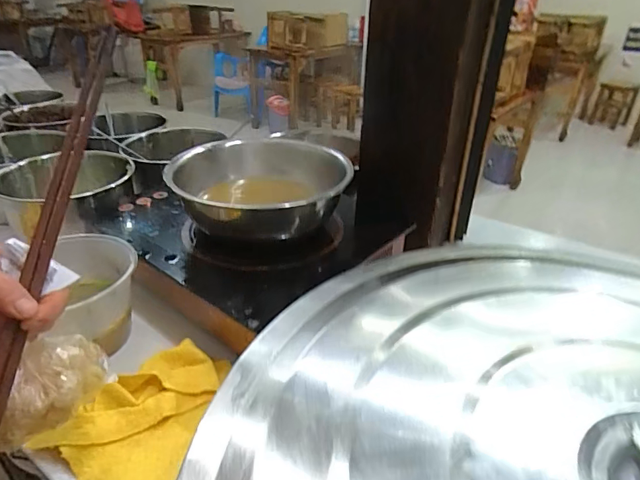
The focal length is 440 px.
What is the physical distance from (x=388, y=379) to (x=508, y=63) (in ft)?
7.25

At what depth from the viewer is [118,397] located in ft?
1.51

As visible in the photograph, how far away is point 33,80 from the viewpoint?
4.556ft

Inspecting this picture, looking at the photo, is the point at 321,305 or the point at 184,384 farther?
the point at 184,384

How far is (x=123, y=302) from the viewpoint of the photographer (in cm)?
55.0

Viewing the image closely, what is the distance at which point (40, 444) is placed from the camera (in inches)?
16.54

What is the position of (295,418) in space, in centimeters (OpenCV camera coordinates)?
(-1.8, 12.9, 31.8)

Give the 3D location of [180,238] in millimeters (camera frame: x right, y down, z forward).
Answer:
(-197, -2, 615)

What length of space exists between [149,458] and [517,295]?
392 mm

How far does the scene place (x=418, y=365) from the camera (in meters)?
0.33

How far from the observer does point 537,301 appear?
1.368 ft

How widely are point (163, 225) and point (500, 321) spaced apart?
1.615 feet

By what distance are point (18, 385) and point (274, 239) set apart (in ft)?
1.06

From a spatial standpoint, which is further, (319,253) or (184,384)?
(319,253)

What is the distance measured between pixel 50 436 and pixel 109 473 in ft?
0.23

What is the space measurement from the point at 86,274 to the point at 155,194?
0.600ft

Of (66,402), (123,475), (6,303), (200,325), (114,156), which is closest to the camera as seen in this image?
(6,303)

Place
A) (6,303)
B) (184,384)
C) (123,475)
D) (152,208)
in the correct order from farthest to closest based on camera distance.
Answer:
(152,208), (184,384), (123,475), (6,303)

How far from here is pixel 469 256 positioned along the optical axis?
1.621 feet

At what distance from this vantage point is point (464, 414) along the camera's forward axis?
0.31 meters

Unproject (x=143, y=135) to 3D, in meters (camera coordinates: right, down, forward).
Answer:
(-0.369, -0.219, 0.910)

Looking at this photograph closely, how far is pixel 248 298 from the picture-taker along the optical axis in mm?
524
